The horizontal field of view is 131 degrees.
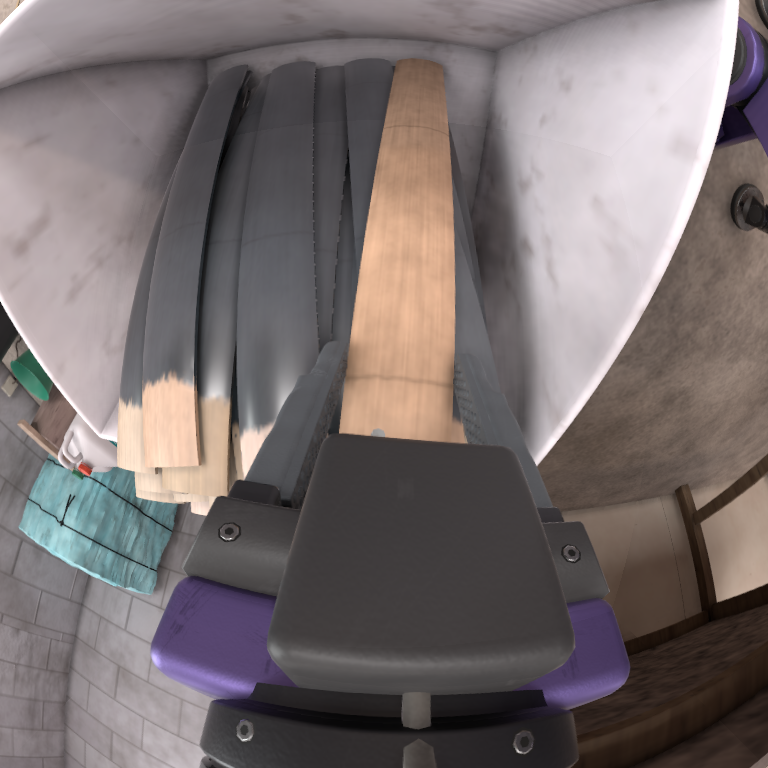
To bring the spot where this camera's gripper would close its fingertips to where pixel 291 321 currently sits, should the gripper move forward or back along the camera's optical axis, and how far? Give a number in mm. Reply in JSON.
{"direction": "forward", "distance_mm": 29}

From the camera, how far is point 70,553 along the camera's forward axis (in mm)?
701

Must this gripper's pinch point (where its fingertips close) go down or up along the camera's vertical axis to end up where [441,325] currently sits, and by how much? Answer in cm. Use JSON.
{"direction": "up", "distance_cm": 1.9}

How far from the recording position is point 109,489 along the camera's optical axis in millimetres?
939

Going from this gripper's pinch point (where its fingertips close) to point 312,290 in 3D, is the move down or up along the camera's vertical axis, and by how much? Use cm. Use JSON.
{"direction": "up", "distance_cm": 4.9}

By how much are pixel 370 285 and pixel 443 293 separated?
0.130 feet

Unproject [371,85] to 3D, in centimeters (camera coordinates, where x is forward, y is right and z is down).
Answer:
(24.5, -1.3, -30.1)

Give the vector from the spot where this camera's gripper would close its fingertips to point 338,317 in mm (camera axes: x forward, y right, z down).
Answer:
(48, -39, -33)

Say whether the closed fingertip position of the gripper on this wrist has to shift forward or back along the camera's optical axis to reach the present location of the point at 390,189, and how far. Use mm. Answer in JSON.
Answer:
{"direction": "forward", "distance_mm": 26}

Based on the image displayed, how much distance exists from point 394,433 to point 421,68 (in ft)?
1.248

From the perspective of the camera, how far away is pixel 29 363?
2.067 feet

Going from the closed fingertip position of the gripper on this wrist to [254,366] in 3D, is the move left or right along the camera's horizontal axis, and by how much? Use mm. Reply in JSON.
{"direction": "left", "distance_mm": 87}

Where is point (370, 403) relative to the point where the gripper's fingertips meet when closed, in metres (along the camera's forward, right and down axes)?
(-0.011, -0.015, 0.020)

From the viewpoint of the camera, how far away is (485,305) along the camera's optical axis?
0.347m

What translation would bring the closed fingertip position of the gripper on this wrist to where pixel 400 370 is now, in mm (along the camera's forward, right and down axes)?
(-7, -1, 4)

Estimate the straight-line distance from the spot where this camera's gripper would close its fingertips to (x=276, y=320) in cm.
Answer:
8.5

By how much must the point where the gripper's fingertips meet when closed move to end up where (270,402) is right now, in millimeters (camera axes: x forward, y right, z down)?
(20, -75, 22)

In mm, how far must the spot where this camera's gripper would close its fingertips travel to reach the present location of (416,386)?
16

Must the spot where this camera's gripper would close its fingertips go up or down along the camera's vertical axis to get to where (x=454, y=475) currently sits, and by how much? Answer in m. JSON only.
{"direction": "down", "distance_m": 0.023}

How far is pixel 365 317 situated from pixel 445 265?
5.6cm
